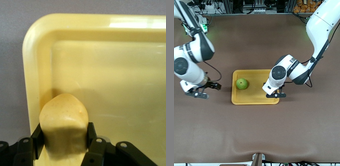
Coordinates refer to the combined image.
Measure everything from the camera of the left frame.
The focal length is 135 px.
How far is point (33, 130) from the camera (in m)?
0.180
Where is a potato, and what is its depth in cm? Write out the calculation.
Pixel: (63, 117)
Edges: (42, 131), (88, 120)
Span in the image = sqrt((88 - 42)**2 + (131 - 120)**2) = 47 px
True span ~ 4.6 cm
Depth = focal length * true span / span in the image = 135 * 4.6 / 47 = 13.2 cm
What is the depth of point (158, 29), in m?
0.142
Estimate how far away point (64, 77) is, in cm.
17.6
